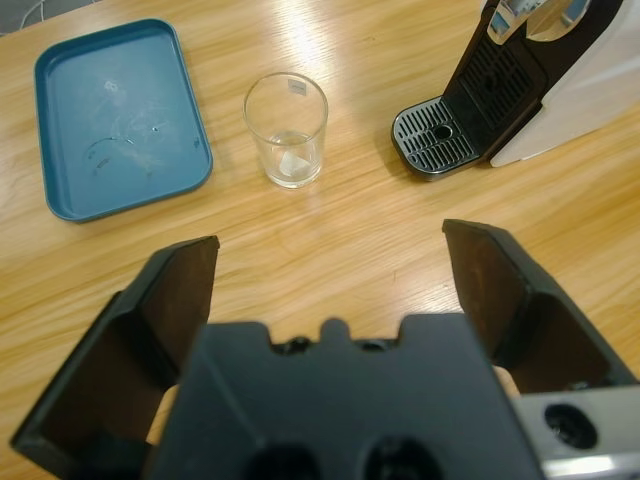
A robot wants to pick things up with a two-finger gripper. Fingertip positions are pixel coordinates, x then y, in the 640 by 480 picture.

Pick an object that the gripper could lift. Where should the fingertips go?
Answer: [[180, 98], [204, 91]]

